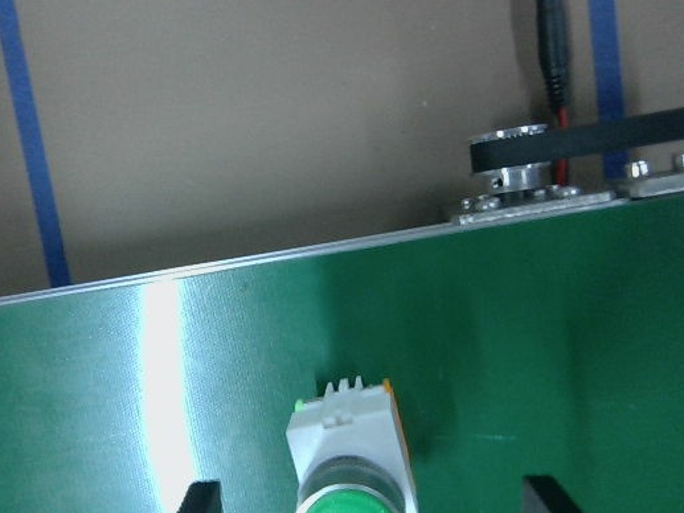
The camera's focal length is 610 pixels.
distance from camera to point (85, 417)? The camera is 0.210 meters from point (85, 417).
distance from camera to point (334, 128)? The camera is 0.261 meters from point (334, 128).
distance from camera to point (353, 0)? The camera is 0.254 meters from point (353, 0).
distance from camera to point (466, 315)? The camera is 0.196 meters from point (466, 315).
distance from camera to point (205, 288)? The camera is 0.201 meters from point (205, 288).
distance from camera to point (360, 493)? The camera is 0.158 meters from point (360, 493).
